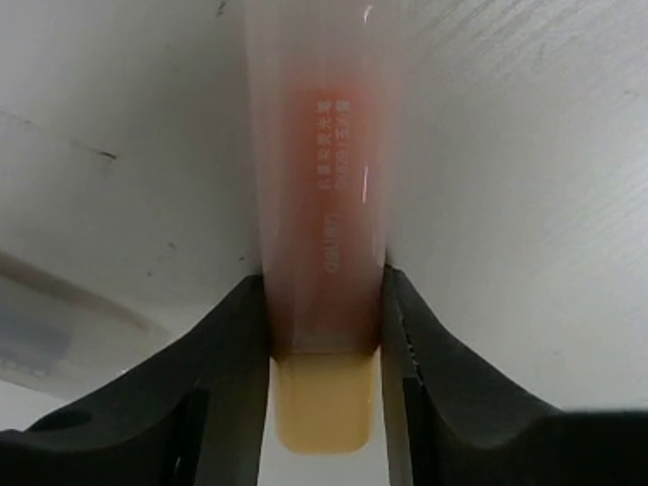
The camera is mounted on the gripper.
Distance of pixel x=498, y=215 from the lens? From the viewpoint of this photo, pixel x=498, y=215 is 144 mm away.
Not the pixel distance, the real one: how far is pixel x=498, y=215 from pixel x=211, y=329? The distance separating pixel x=498, y=215 and pixel x=211, y=329 is roughly 68 mm.
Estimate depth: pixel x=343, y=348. Looking through the camera, pixel x=343, y=348 is about 143 mm away.
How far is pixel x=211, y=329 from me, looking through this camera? In this image, the depth of pixel x=211, y=329 is roughly 109 mm.
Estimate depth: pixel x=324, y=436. From the lens, pixel x=324, y=436 is about 158 mm away.
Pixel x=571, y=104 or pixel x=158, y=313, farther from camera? Depth comparison of pixel x=571, y=104 and pixel x=158, y=313: the farther is pixel x=158, y=313.
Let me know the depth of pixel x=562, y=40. The camera is separated from pixel x=562, y=40 by 116 mm.
